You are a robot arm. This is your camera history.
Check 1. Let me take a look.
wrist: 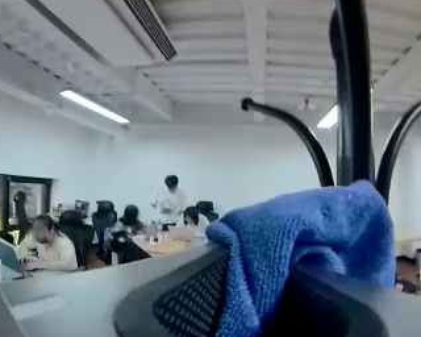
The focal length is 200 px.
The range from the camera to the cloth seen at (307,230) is 0.09m.
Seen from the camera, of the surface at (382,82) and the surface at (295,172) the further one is the surface at (295,172).
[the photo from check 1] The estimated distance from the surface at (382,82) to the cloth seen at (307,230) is 2.81m.
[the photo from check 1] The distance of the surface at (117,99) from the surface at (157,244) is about 2.51m.
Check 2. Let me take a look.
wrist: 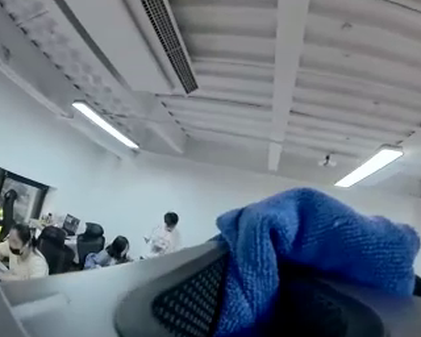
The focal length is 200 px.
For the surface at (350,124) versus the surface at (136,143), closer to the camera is the surface at (350,124).
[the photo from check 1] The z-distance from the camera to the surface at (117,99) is 3.34m.
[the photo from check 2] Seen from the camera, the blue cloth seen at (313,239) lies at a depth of 0.08m.
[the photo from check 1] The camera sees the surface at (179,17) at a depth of 1.49m.
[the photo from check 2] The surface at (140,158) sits 3.75m from the camera.
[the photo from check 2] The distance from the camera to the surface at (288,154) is 3.11m.
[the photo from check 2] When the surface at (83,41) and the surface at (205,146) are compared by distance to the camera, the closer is the surface at (83,41).
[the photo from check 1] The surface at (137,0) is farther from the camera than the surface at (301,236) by 0.98m.
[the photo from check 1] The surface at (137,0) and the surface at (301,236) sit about 1.60m from each other.
